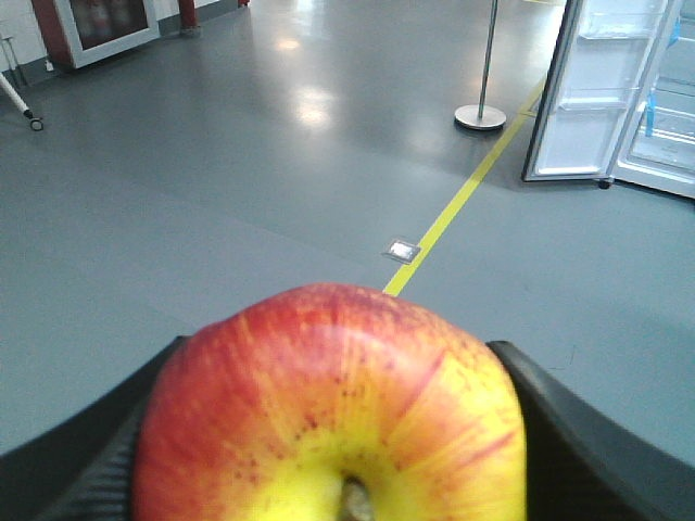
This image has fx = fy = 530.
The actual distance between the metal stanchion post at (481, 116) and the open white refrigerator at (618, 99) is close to 0.85 m.
